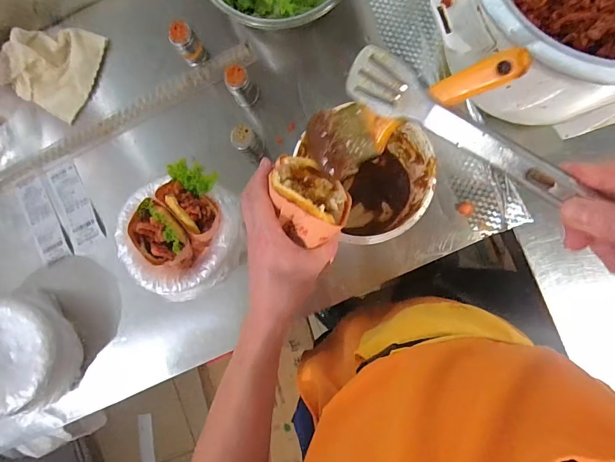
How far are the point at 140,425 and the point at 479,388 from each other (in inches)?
58.00

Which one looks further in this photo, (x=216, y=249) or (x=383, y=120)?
(x=216, y=249)

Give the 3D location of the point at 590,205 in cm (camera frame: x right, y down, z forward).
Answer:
(18.7, -1.7, 25.0)

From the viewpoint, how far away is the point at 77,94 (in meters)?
0.694

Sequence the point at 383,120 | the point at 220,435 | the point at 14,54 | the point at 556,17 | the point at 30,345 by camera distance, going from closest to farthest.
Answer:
the point at 383,120, the point at 220,435, the point at 556,17, the point at 30,345, the point at 14,54

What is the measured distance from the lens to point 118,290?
26.83 inches

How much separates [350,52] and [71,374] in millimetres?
776

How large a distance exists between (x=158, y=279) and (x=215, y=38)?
522mm

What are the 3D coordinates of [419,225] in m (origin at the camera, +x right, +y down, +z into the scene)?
(0.187, -0.008, 0.634)

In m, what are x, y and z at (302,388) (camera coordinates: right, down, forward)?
(-0.007, 0.224, 0.539)

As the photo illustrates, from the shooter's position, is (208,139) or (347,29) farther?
(347,29)

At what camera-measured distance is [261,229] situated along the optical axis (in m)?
0.389

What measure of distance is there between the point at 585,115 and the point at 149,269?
0.653 meters

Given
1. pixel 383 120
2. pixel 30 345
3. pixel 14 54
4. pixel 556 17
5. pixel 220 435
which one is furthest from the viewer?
pixel 14 54

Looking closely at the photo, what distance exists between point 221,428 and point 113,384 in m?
0.430

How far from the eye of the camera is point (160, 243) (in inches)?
21.35

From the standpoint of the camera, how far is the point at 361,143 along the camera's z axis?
0.329 metres

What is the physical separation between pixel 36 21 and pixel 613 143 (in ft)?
3.348

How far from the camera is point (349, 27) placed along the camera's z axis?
727 mm

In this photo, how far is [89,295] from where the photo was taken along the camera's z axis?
0.680 metres

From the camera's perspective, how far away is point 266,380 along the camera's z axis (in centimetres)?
38.6

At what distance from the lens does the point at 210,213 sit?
564 mm
